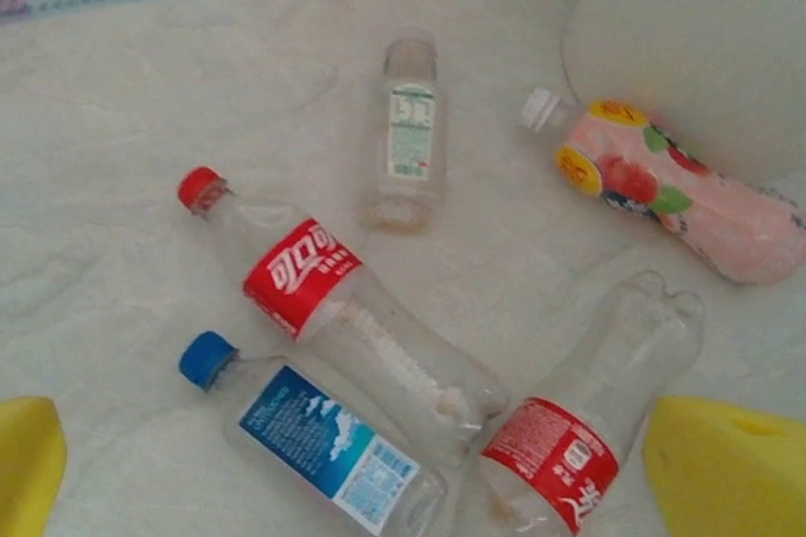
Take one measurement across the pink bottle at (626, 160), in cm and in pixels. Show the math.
Real size ≈ 20.7 cm
Edge pixels: (526, 101), (802, 264)
Size in pixels = √((802 − 526)² + (264 − 101)²) = 321 px
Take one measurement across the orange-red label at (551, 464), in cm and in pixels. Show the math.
Real size ≈ 4.4 cm
Edge pixels: (532, 488), (585, 425)
Size in pixels = √((585 − 532)² + (488 − 425)²) = 82 px
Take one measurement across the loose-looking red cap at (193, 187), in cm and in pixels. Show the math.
Real size ≈ 2.8 cm
Edge pixels: (180, 200), (212, 171)
Size in pixels = √((212 − 180)² + (200 − 171)²) = 43 px
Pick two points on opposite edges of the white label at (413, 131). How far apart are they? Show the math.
Real size ≈ 2.9 cm
Edge pixels: (389, 131), (433, 132)
Size in pixels = √((433 − 389)² + (132 − 131)²) = 44 px
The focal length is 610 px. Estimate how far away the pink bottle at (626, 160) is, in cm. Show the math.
Distance from the camera = focal length × real size ÷ size in pixels = 610 × 20.7 ÷ 321 = 39.3 cm
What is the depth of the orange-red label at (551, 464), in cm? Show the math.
Distance from the camera = focal length × real size ÷ size in pixels = 610 × 4.4 ÷ 82 = 32.7 cm
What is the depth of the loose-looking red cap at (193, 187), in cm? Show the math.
Distance from the camera = focal length × real size ÷ size in pixels = 610 × 2.8 ÷ 43 = 39.7 cm
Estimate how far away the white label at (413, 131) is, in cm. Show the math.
Distance from the camera = focal length × real size ÷ size in pixels = 610 × 2.9 ÷ 44 = 40.2 cm
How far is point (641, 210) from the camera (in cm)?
42.8
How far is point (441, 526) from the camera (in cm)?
34.9
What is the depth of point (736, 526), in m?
0.073
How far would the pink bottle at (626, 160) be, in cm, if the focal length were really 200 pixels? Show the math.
Distance from the camera = focal length × real size ÷ size in pixels = 200 × 20.7 ÷ 321 = 12.9 cm
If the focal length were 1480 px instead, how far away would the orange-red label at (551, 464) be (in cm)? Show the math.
Distance from the camera = focal length × real size ÷ size in pixels = 1480 × 4.4 ÷ 82 = 79.4 cm
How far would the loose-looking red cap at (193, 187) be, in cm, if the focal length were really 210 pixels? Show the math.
Distance from the camera = focal length × real size ÷ size in pixels = 210 × 2.8 ÷ 43 = 13.7 cm
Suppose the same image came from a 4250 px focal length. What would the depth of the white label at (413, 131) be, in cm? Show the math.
Distance from the camera = focal length × real size ÷ size in pixels = 4250 × 2.9 ÷ 44 = 280.1 cm
